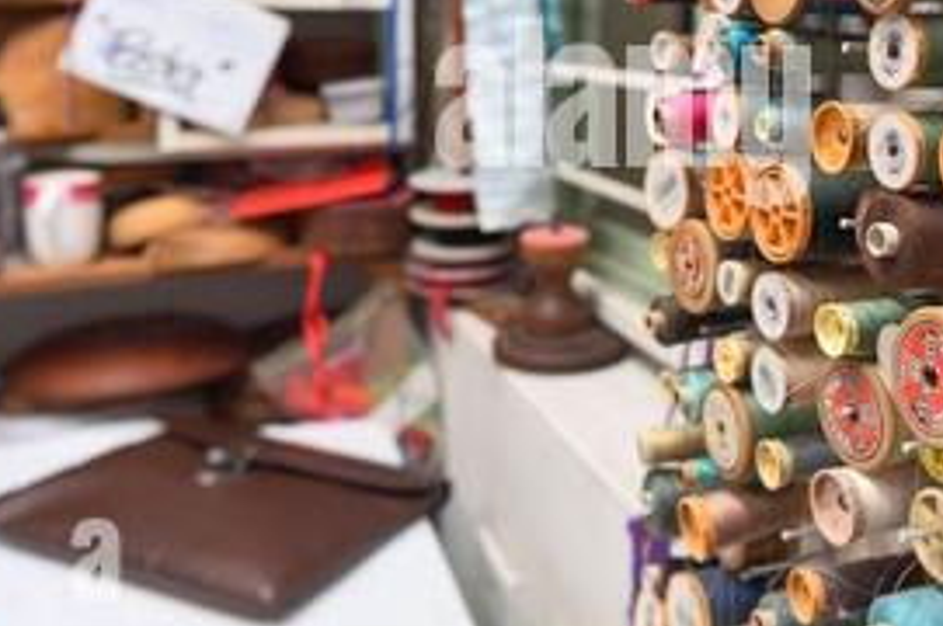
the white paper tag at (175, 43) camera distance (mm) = 909
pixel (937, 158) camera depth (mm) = 352
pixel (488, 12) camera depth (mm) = 828
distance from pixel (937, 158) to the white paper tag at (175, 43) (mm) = 692
